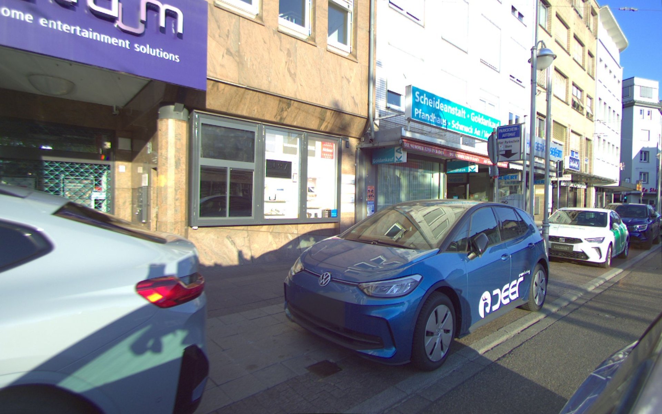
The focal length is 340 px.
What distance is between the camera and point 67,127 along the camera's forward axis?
8.58m

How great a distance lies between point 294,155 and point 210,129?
2.20 m

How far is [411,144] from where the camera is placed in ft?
29.6

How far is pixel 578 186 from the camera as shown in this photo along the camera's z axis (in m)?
25.0

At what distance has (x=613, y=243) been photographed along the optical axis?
28.0 ft

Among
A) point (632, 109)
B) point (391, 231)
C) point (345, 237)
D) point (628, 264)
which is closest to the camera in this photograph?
point (345, 237)

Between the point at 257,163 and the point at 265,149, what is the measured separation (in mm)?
568

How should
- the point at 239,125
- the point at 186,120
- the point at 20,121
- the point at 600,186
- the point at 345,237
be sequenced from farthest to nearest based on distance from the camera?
the point at 600,186 > the point at 20,121 > the point at 239,125 > the point at 186,120 > the point at 345,237

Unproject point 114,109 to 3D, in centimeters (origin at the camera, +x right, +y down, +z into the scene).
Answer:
(-555, -235, 897)

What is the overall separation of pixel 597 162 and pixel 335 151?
27.5 metres

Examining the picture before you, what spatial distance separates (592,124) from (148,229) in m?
31.9

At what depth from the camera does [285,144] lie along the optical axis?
8271mm

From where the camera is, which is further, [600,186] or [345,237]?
[600,186]

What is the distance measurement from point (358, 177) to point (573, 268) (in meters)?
5.59

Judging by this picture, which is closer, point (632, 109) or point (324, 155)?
point (324, 155)

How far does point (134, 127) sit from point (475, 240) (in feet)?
29.2

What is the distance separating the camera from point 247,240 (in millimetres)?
7664

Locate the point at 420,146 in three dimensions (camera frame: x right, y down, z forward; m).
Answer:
(2.56, -1.47, 9.27)

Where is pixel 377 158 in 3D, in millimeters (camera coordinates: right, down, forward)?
(1436, -1220, 9745)

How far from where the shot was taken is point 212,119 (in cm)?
691

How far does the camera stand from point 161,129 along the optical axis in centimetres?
640

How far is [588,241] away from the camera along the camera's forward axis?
8371 millimetres

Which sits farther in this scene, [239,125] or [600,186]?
[600,186]
